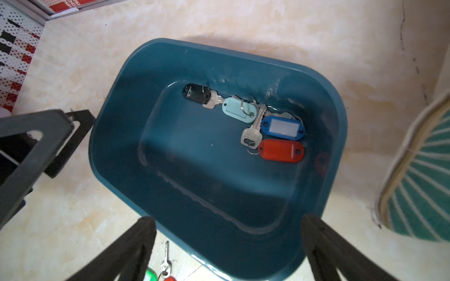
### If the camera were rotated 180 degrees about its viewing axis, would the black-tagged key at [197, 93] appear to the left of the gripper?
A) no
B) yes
A) no

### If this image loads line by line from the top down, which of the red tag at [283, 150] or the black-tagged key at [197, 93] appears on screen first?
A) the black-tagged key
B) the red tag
A) the black-tagged key

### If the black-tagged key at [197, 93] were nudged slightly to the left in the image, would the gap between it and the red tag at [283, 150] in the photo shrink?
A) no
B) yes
A) no

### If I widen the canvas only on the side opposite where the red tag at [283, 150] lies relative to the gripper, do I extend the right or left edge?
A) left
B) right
A) left

